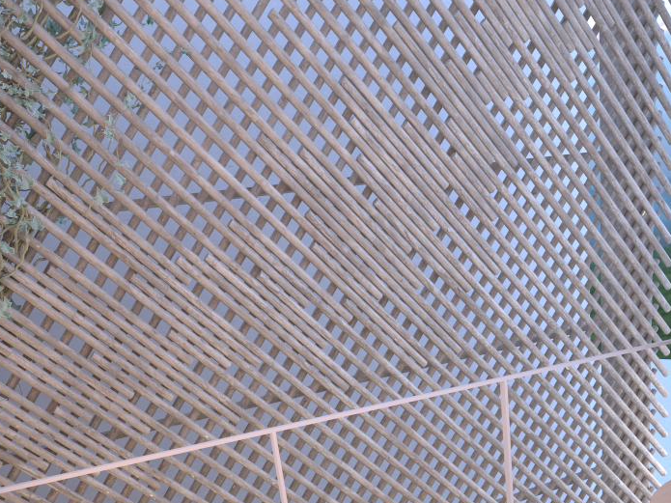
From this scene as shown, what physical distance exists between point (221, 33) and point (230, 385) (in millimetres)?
1212

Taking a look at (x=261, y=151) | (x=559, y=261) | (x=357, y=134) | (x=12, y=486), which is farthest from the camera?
(x=559, y=261)

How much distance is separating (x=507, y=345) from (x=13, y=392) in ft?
7.40

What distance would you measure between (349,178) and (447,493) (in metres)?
2.32

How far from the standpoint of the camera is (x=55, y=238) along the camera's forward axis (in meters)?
4.28

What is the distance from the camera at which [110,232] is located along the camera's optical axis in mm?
3078

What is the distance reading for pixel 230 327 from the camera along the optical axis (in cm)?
326

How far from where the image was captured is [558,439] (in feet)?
13.5

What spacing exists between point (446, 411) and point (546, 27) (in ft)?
6.75

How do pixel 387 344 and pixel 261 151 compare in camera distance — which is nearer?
pixel 261 151

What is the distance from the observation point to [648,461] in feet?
14.9

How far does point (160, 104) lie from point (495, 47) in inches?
64.0

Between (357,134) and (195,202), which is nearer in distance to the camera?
(195,202)

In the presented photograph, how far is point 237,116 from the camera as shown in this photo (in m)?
4.71

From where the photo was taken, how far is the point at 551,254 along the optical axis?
414cm

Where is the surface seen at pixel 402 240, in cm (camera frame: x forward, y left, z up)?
(370, -28, 4)

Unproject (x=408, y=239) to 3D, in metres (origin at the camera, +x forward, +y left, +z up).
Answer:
(3.72, -0.31, 0.04)

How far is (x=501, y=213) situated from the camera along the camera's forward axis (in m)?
3.98

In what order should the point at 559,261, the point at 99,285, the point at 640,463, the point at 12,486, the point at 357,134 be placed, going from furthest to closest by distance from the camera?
the point at 640,463
the point at 559,261
the point at 357,134
the point at 99,285
the point at 12,486

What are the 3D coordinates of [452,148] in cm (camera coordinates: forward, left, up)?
(394, -50, 40)

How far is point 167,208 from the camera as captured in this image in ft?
10.5

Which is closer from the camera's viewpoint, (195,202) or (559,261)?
(195,202)

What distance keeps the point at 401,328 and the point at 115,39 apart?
1.48 meters
